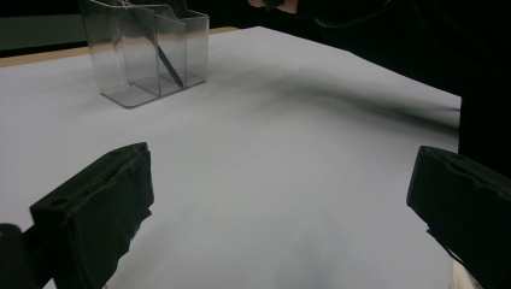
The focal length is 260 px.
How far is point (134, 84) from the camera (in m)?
0.283
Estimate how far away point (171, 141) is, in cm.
25.2
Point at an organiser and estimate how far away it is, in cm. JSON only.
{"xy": [147, 34], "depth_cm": 26.9}
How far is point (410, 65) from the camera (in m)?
0.307
